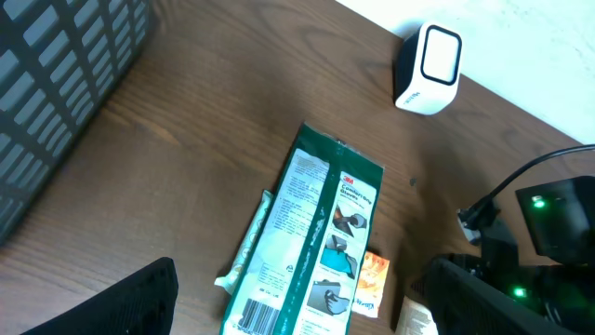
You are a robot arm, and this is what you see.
> camera-to-point 358,115 minus camera-to-point 127,311? A rough figure will do.
~16 in
> How far back from the lens is point 18,215? A rough figure will do.
~11 in
> In this photo, does point 198,162 lie less than 9 in from the point the shot was taken from? Answer yes or no.
No
> Which of point 556,211 and point 119,98 is at the front, depth-wise?
Point 556,211
